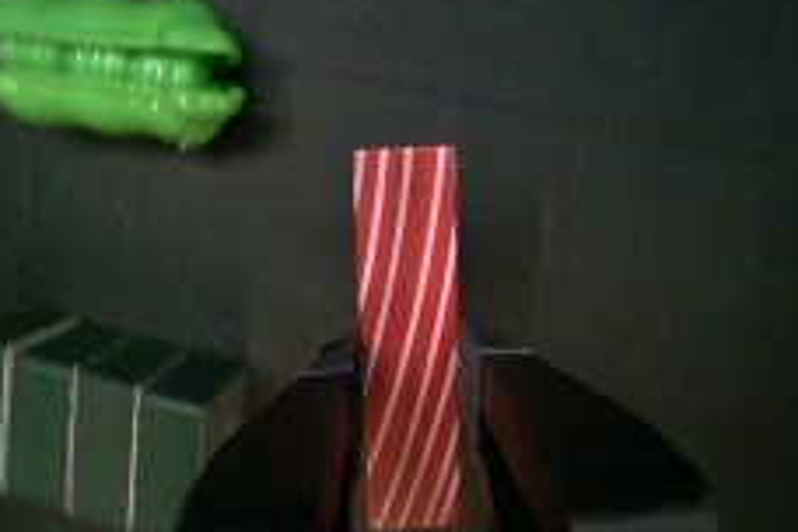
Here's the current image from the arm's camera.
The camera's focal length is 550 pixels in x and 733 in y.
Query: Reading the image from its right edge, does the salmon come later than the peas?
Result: no
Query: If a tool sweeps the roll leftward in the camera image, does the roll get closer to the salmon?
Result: no
